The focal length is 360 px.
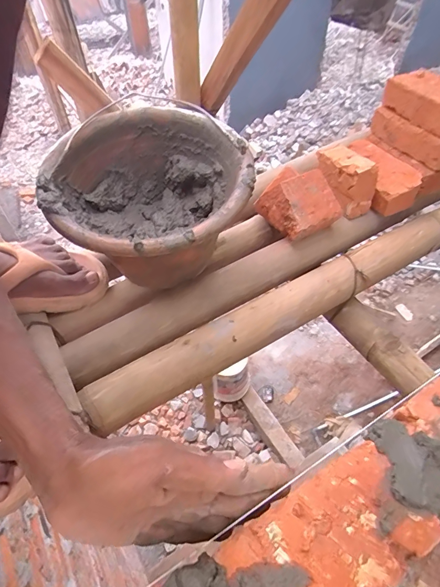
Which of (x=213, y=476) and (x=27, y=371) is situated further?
(x=27, y=371)

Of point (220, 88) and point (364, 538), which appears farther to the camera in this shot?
point (220, 88)

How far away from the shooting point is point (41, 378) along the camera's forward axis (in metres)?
0.268

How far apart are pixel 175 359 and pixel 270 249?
0.755 feet

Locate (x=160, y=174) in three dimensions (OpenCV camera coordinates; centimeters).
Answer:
(-9.1, -18.4, 56.3)

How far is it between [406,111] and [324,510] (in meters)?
0.620

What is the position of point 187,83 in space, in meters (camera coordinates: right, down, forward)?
(-0.076, -0.488, 0.849)

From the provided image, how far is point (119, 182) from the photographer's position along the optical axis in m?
0.540

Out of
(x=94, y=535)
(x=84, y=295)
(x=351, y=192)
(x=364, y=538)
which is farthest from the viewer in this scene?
(x=351, y=192)

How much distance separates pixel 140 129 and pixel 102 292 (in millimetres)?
237

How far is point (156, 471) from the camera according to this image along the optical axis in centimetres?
22.4

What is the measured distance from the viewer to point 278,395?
2.706 metres

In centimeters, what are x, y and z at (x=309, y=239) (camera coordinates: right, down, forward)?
(13.7, -8.3, 56.0)

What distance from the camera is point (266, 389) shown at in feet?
8.904

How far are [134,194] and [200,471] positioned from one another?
43.4 centimetres

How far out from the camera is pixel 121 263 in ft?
1.550

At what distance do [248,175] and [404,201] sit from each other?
0.298 meters

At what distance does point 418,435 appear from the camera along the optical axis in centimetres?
30.8

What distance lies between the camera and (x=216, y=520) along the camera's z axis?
0.271m

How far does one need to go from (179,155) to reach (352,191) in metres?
0.266

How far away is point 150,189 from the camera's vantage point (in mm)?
575

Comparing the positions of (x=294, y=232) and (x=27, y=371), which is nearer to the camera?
(x=27, y=371)

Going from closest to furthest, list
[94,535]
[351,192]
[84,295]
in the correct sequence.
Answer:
1. [94,535]
2. [84,295]
3. [351,192]
